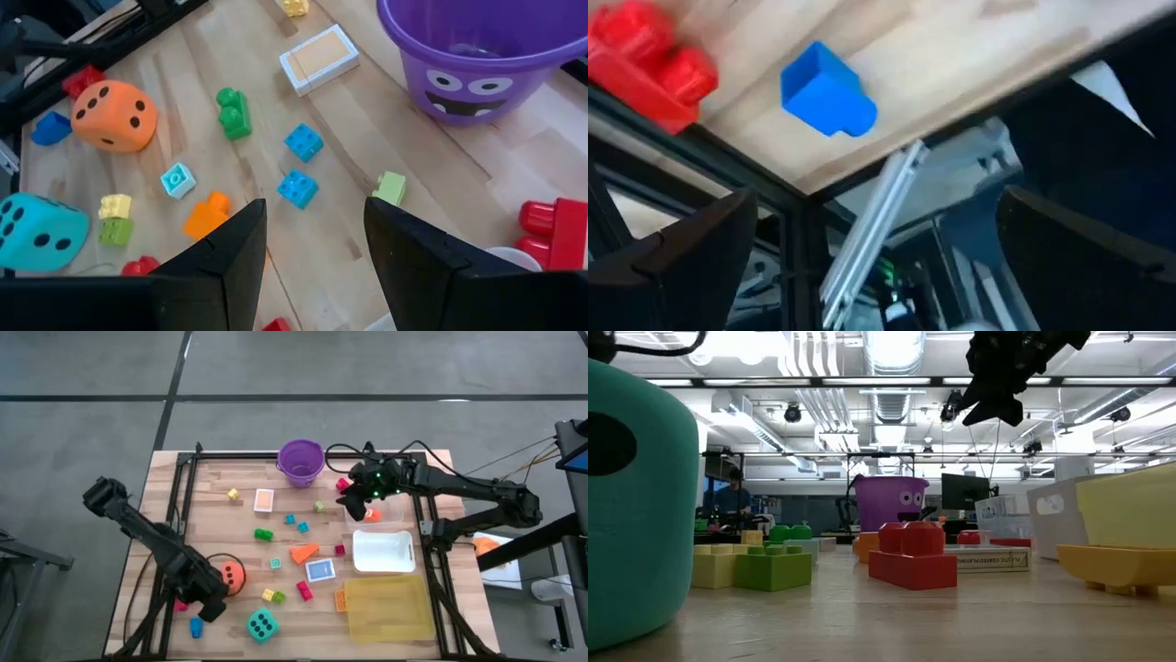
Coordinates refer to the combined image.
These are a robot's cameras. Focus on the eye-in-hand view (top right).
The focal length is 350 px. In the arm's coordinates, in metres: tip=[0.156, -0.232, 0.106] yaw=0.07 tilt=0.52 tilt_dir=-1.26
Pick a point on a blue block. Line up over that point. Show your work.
Blue block: at (827, 106)
Going straight down, the gripper lands at: (833, 7)
Offset right in the image: about -0.008 m
Offset up in the image: about -0.042 m
Image right, in the arm's axes = (cos(yaw), sin(yaw)) = (cos(0.07), sin(0.07)) = (0.998, 0.070)
Image up, in the arm's axes = (-sin(yaw), cos(yaw)) = (-0.070, 0.998)
Move = offset right * image right + offset up * image up = -0.008 * (0.998, 0.070) + (-0.042) * (-0.070, 0.998) = (-0.005, -0.042) m
New position = tip + move = (0.156, -0.232) + (-0.005, -0.042) = (0.151, -0.274) m
Length of the move = sqrt((-0.005)^2 + (-0.042)^2) = 0.042 m
Lined up before the move (within 0.02 m)? 0.042 >= 0.02, so no
